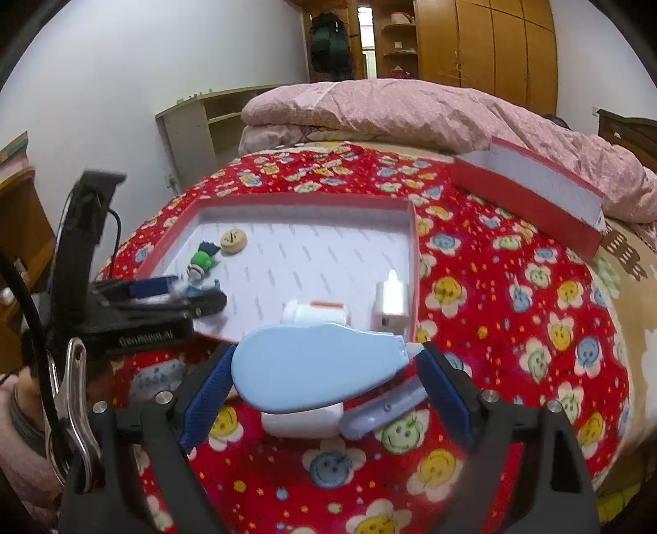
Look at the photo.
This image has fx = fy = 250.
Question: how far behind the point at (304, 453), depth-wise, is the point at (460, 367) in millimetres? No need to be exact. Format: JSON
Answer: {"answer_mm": 22}

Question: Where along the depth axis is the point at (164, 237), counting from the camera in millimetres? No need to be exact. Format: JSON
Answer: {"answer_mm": 258}

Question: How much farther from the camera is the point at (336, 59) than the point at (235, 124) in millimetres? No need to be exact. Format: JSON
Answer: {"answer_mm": 777}

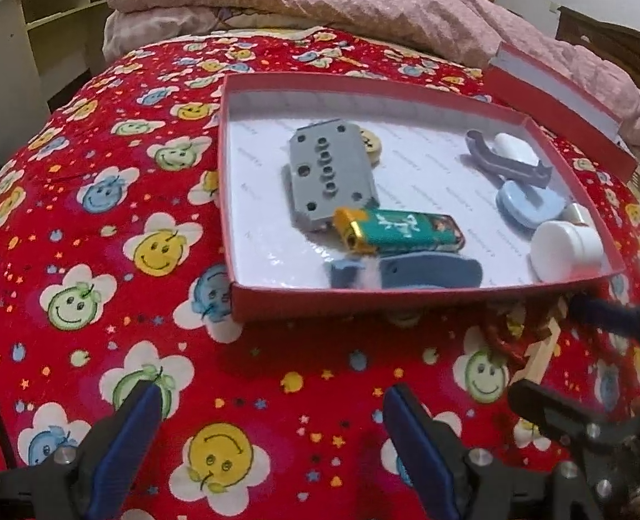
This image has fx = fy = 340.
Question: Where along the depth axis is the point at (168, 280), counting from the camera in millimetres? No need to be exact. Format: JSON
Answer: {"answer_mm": 150}

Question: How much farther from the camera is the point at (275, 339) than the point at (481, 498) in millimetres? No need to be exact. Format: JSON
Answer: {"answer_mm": 87}

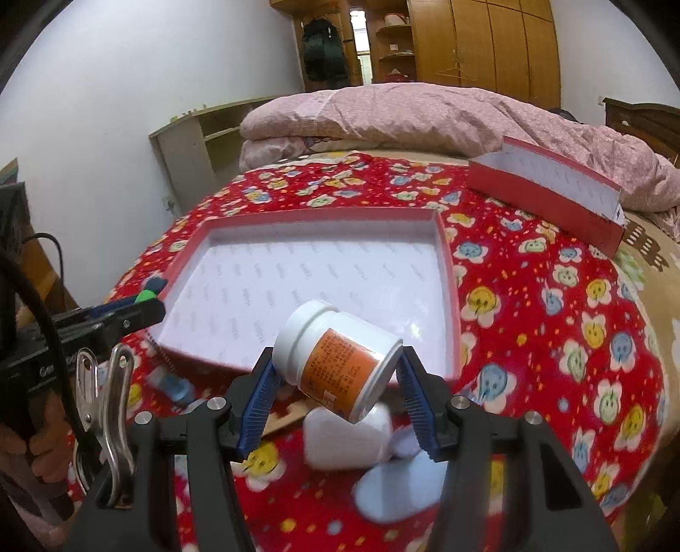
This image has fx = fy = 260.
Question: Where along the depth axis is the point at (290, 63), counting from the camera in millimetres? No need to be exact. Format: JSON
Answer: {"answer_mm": 2199}

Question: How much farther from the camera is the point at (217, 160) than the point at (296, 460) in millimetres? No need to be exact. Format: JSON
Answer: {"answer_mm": 1097}

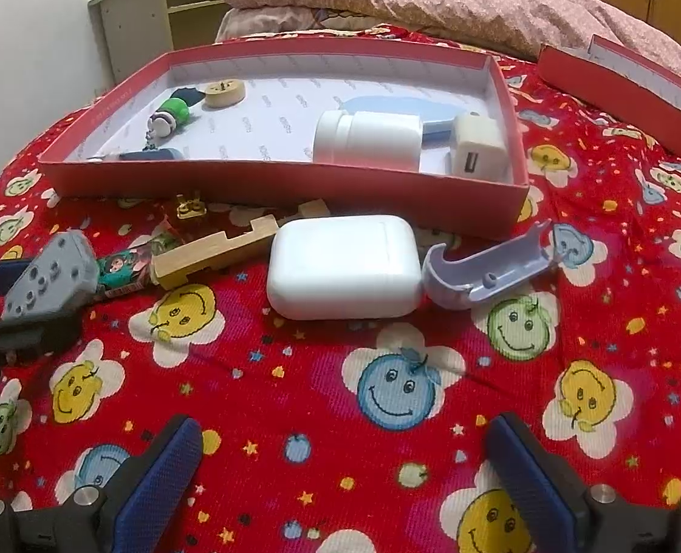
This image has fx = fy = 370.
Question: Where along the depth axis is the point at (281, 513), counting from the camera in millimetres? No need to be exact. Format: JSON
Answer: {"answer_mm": 93}

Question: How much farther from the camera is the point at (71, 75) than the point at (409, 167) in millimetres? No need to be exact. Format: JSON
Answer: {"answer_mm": 870}

